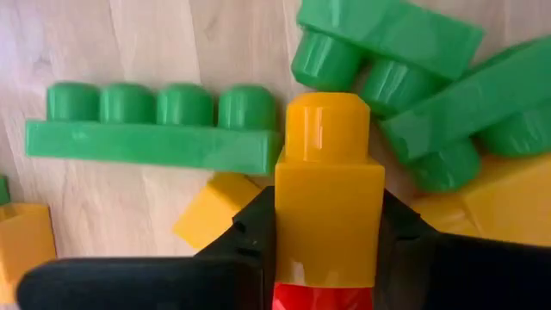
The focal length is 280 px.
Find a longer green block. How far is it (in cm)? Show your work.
Position in the image: (505, 87)
Endpoints: (464, 78), (486, 127)
Span in pixels = sqrt((486 - 464)^2 + (127 - 78)^2) = 54 px
Real span: about 1.9 cm
Depth = focal length * real span / span in pixels = 280 * 1.9 / 54 = 9.9 cm
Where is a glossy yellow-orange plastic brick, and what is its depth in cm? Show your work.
Position in the image: (330, 179)
Endpoints: (329, 93), (329, 287)
Span in pixels = 287 - 93 = 194 px
Real span: about 5.8 cm
Depth = focal length * real span / span in pixels = 280 * 5.8 / 194 = 8.4 cm
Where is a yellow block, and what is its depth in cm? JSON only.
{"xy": [228, 192], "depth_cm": 12.4}
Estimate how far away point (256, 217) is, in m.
0.076
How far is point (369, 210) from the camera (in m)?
0.078
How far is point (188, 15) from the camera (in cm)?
14.1
